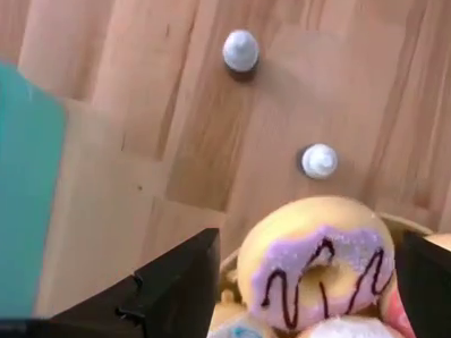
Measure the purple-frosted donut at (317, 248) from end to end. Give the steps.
Actual size ≈ 7.8 cm
Endpoints: (238, 285), (388, 235)
Size in the image = √((388 - 238)² + (285 - 235)²) = 158 px
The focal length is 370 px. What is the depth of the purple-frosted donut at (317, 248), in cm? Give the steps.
Depth = focal length · actual size / size in the image = 370 · 7.8 / 158 = 18.3 cm
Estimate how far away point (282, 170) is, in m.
0.22
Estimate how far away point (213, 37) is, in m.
0.21
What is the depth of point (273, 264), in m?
0.17
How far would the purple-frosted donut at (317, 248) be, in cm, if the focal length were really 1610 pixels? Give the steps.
Depth = focal length · actual size / size in the image = 1610 · 7.8 / 158 = 79.5 cm
